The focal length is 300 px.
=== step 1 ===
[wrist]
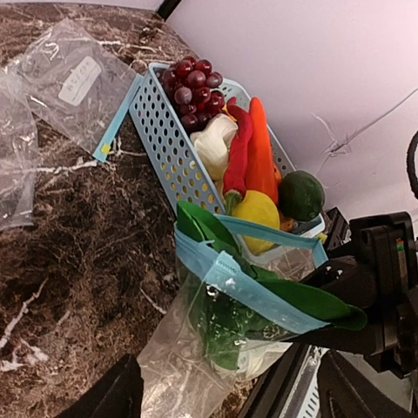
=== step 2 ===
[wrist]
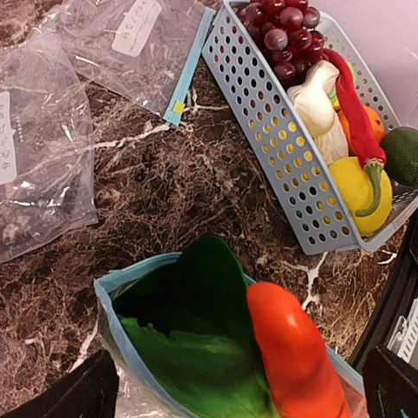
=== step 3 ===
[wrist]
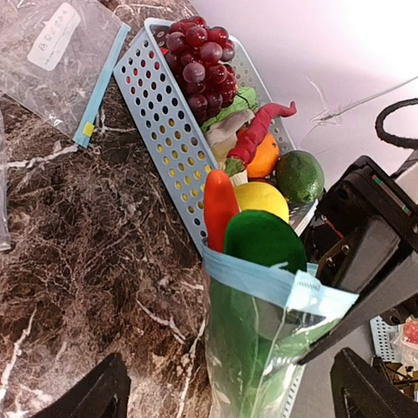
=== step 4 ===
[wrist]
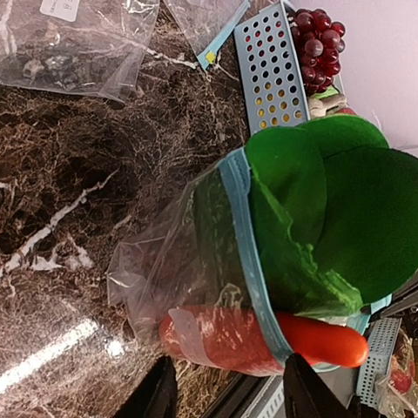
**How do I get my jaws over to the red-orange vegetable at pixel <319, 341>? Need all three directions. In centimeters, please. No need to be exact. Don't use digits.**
Right three centimetres / up zero centimetres / forward one centimetre

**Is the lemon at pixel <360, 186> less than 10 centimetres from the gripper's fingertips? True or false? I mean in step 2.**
False

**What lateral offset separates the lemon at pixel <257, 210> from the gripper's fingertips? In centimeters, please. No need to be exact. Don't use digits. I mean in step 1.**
Right three centimetres

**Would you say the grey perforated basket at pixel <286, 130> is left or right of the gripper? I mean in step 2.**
Right

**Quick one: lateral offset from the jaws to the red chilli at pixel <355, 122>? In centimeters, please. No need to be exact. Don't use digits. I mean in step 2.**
Right eleven centimetres

